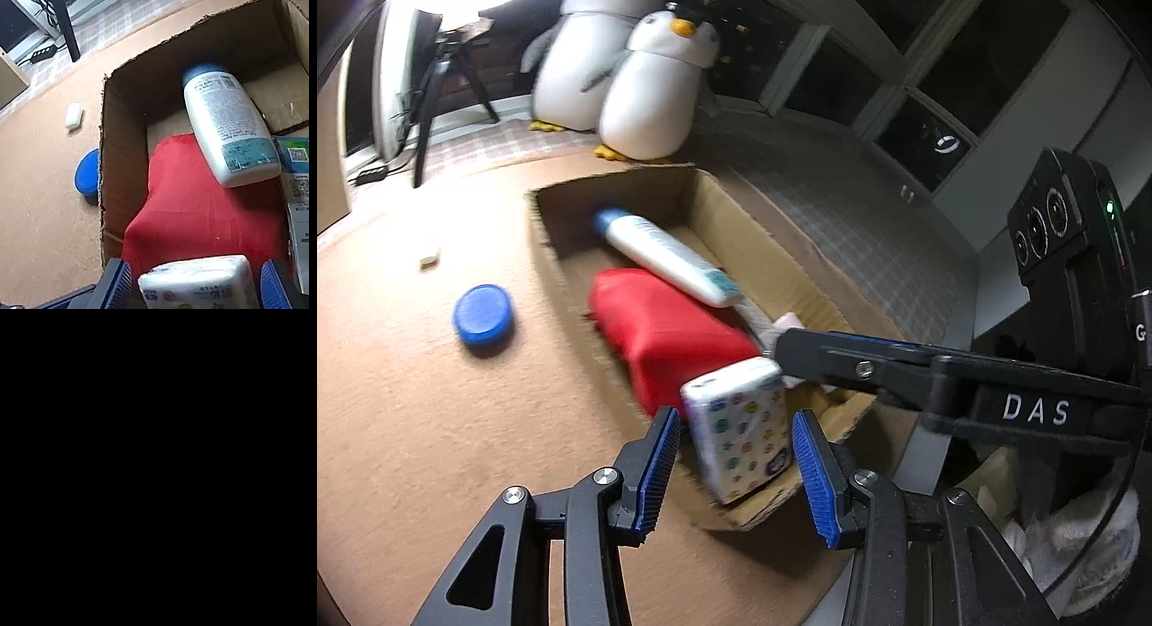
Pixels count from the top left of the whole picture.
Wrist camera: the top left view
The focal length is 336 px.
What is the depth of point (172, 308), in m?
0.162
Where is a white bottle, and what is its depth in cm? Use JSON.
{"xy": [228, 124], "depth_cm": 21.0}
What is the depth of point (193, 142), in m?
0.232
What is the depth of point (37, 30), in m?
0.581
